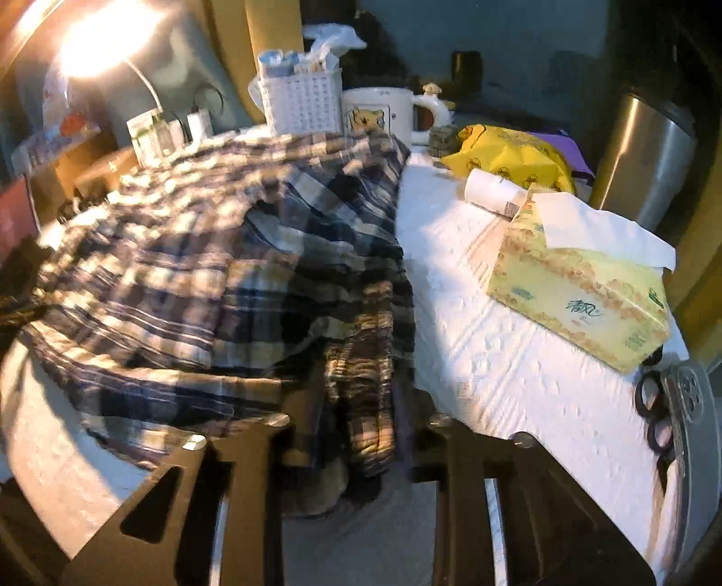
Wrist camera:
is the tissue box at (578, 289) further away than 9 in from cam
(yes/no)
no
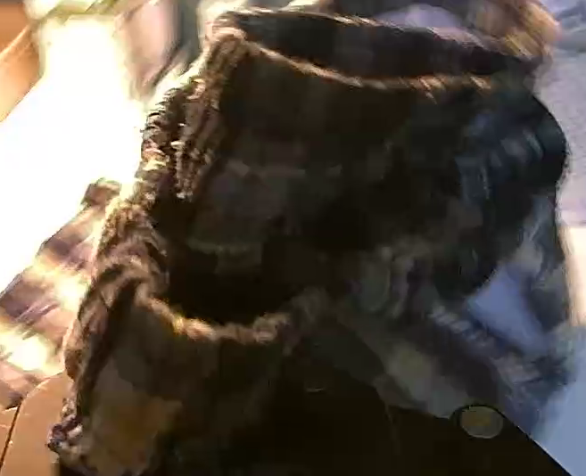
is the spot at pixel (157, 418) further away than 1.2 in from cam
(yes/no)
yes
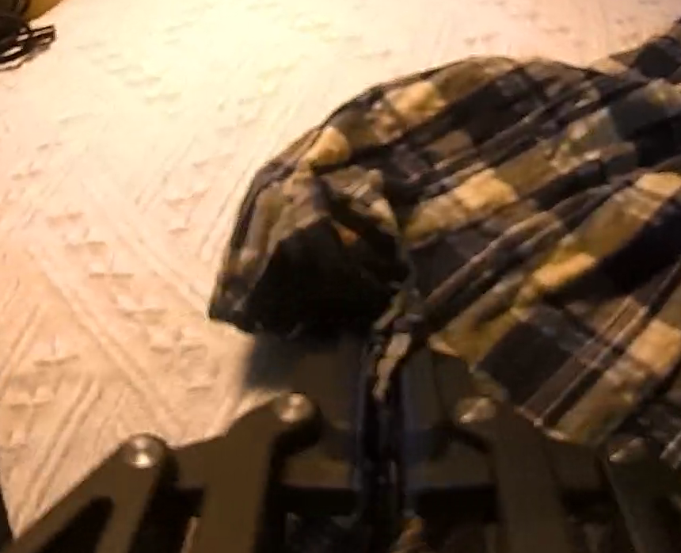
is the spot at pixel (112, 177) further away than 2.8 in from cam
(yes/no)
yes
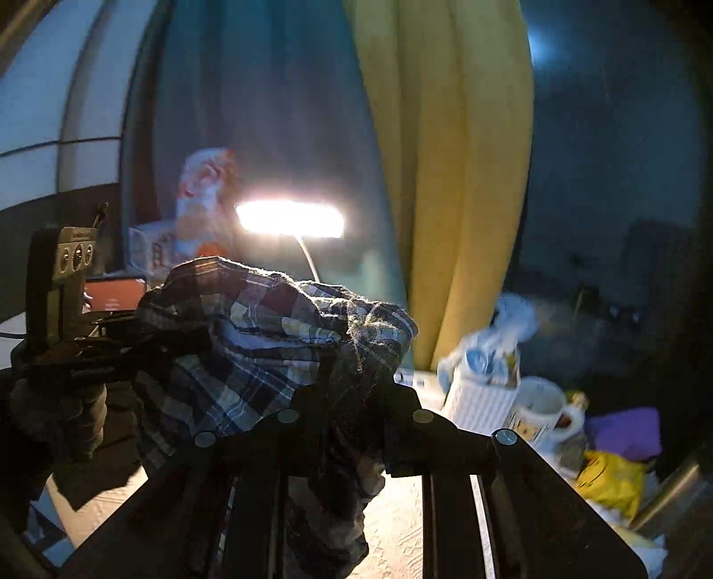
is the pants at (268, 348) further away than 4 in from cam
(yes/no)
yes
